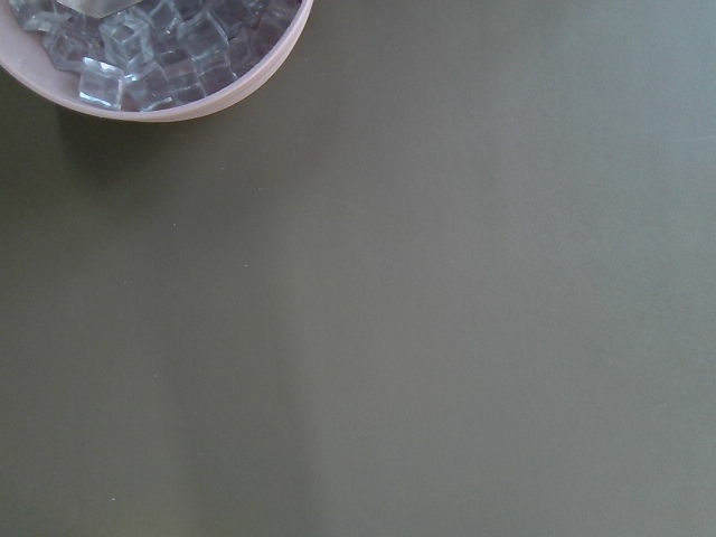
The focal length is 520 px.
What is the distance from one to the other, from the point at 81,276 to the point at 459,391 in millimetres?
280

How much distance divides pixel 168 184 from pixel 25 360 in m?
0.163

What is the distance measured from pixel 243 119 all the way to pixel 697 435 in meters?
0.393

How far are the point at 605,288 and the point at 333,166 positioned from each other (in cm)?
20.9

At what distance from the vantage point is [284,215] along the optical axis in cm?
36.4

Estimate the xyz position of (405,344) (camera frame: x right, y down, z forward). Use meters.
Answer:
(0.033, 0.055, 0.367)

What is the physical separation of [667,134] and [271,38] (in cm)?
27.5

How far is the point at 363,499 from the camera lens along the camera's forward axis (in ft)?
1.217

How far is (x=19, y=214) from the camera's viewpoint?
1.198 feet

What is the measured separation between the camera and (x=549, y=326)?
365 millimetres

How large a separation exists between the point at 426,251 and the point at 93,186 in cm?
23.9

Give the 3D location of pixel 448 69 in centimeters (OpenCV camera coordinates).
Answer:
(6.2, -13.7, 35.9)

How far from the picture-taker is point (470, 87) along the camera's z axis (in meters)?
0.360

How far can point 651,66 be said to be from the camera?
1.175 feet

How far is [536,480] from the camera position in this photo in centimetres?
36.9

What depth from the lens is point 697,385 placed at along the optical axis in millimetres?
366

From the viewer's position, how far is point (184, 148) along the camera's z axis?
0.363 metres

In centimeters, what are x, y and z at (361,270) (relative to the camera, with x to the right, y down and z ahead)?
(0.2, 0.2, 36.5)
